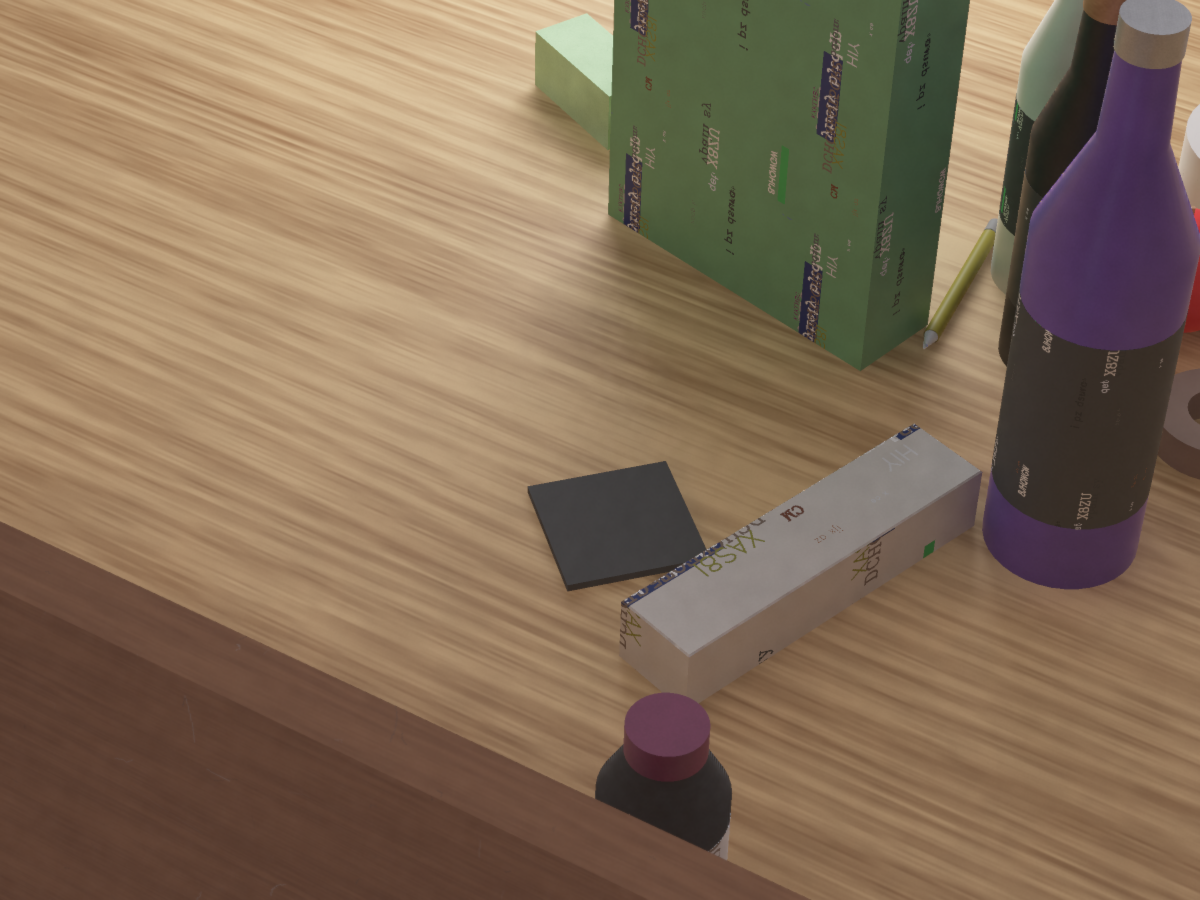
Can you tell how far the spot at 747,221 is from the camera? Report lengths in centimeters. 145 cm
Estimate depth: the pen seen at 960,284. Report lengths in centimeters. 148 cm
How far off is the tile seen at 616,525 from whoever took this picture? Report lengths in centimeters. 135 cm
